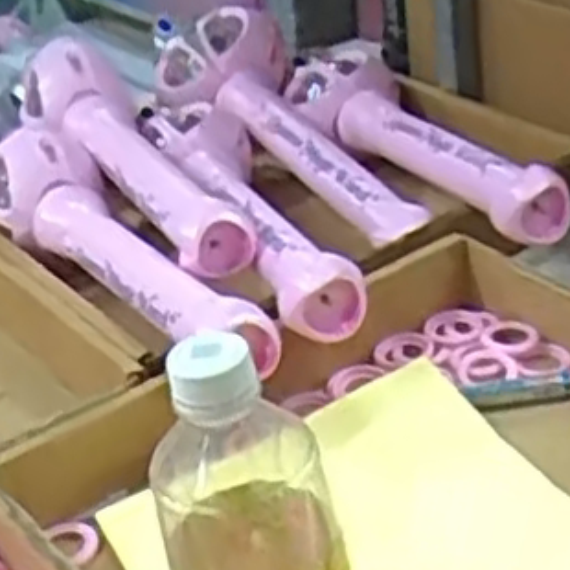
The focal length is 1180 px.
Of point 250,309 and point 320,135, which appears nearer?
point 250,309

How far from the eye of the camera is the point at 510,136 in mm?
929

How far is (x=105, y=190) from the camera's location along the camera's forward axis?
855 millimetres

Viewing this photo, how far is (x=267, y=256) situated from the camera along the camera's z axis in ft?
2.346

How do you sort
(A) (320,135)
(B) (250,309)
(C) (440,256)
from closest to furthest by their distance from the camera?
(B) (250,309)
(C) (440,256)
(A) (320,135)

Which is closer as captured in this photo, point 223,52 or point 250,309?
point 250,309

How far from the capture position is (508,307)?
0.746 m

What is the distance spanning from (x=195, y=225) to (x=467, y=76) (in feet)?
1.154

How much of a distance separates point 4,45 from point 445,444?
2.583 ft

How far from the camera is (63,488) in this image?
2.106ft

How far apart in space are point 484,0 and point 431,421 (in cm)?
39.7

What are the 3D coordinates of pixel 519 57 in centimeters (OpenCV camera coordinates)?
(18.8, -18.2, 94.7)

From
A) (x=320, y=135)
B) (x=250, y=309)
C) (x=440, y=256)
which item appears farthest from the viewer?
(x=320, y=135)

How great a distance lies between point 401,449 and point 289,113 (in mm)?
371

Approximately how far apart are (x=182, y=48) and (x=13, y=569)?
0.508 metres

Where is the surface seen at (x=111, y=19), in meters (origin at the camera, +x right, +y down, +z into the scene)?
(-0.203, -0.313, 1.428)

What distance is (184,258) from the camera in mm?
717

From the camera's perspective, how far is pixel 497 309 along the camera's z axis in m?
0.754

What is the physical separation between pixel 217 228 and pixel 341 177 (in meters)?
0.170

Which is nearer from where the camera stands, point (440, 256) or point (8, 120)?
point (440, 256)

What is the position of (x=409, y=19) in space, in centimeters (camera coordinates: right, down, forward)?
(10.8, -23.0, 103.1)

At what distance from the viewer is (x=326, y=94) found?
3.039ft

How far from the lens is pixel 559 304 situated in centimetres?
70.3
